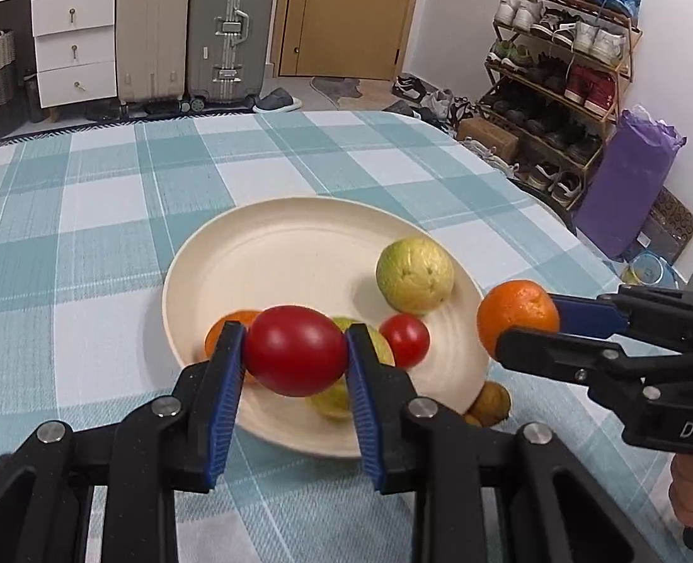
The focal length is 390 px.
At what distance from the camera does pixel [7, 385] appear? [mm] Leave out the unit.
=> 166
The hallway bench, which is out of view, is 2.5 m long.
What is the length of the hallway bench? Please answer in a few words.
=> 2.5 m
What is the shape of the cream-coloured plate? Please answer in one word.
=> Round
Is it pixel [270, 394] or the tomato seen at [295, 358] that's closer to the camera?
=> tomato seen at [295, 358]
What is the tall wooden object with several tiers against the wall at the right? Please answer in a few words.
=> A shoe rack
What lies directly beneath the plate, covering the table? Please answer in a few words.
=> A checked tablecloth
